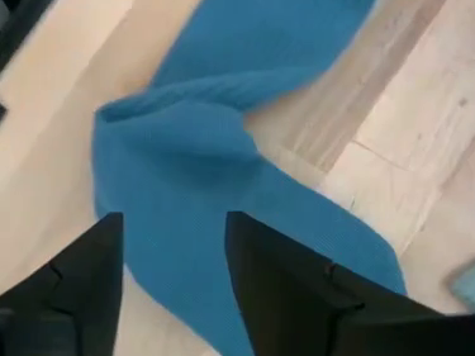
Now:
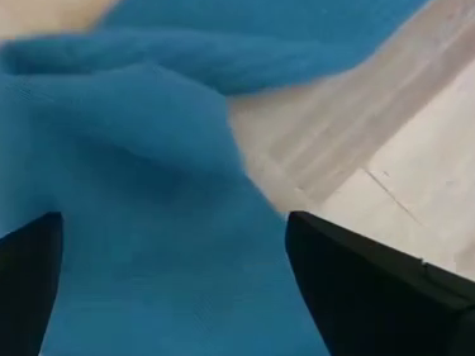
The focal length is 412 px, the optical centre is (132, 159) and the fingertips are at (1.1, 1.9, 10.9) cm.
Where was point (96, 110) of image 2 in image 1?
[162, 137]
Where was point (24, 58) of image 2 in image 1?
[112, 113]
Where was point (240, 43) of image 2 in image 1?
[243, 76]
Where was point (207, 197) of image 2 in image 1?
[243, 180]
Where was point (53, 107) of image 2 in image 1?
[135, 140]
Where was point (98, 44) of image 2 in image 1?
[153, 98]
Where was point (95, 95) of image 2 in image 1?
[159, 128]
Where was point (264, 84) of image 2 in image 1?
[260, 98]
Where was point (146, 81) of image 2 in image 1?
[186, 111]
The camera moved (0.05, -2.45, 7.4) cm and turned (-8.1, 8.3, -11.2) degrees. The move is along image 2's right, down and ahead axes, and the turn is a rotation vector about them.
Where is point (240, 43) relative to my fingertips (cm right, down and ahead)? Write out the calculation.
Same point in image 1: (243, 76)
Lens distortion: small
With the camera's turn undone = (243, 76) rotated by (8.1, -8.3, 11.2) degrees = (204, 35)
Disparity in x = 204 - 240 = -36 px
Pixels from centre = 204 - 132 = 72 px
Depth = (focal length × move right - pixels from centre × move ahead) / disparity = (412 × 0.05 - 72 × 7.4) / (-36) = (20.6 - 532.8) / (-36) = -512.2 / (-36) = 14.2 cm
Right of the camera = (x - centre x) × depth / focal length = (240 - 132) × 14.2 / 412 = 3.7 cm
Down from the camera = (y - centre y) × depth / focal length = (43 - 159) × 14.2 / 412 = -4.0 cm
Offset = (right, down, depth) - fingertips = (3.7, -4.0, 14.2) - (1.1, 1.9, 10.9) = (2.6, -5.9, 3.3) cm
If I closed now, would that point be between the fingertips? no
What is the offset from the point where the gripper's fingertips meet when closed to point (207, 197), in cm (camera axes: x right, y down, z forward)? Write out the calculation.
Same point in image 1: (243, 180)
Lens distortion: small
With the camera's turn undone = (243, 180) rotated by (8.1, -8.3, 11.2) degrees = (181, 137)
Disparity in y = 137 - 197 = -60 px
Pixels from centre = 137 - 159 = -22 px
Depth = (focal length × move down - pixels from centre × move ahead) / disparity = (412 × (-2.45) - (-22) × 7.4) / (-60) = (-1009.4 - (-162.8)) / (-60) = -846.6 / (-60) = 14.1 cm
Right of the camera = (x - centre x) × depth / focal length = (207 - 132) × 14.1 / 412 = 2.6 cm
Down from the camera = (y - centre y) × depth / focal length = (197 - 159) × 14.1 / 412 = 1.3 cm
Offset = (right, down, depth) - fingertips = (2.6, 1.3, 14.1) - (1.1, 1.9, 10.9) = (1.5, -0.6, 3.2) cm
If I closed now, would that point be between the fingertips? no
